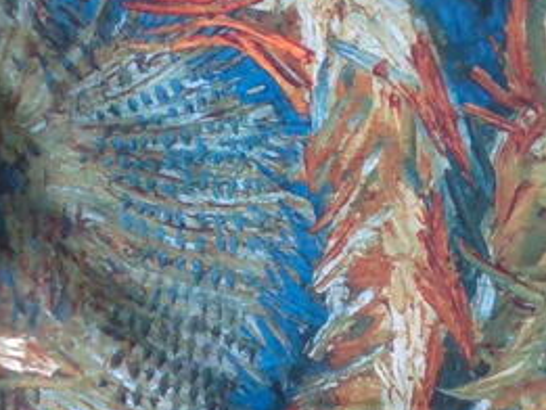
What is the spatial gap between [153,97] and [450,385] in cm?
18.7

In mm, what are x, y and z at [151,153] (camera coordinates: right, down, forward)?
(-55, -23, 421)

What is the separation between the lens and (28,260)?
41.8cm

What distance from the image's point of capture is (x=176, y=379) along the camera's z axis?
42.3 centimetres

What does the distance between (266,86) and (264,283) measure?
0.089 metres

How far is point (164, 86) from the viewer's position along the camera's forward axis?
1.383 ft

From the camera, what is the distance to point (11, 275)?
0.418 metres

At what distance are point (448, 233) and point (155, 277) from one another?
13.4 cm

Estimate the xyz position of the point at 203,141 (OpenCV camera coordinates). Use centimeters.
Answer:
(-3.1, -2.9, 42.3)

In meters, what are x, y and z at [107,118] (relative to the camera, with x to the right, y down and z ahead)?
(-0.074, -0.039, 0.420)

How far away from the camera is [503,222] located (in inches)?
17.13

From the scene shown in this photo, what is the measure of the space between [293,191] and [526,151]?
0.350 feet

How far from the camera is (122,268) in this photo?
422 millimetres

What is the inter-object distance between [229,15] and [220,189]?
78mm

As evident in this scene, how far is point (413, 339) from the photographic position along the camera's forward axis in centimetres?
43.3

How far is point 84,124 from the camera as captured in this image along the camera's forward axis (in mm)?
419

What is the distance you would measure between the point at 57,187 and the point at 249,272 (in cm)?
9.5

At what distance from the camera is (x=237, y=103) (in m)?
0.424
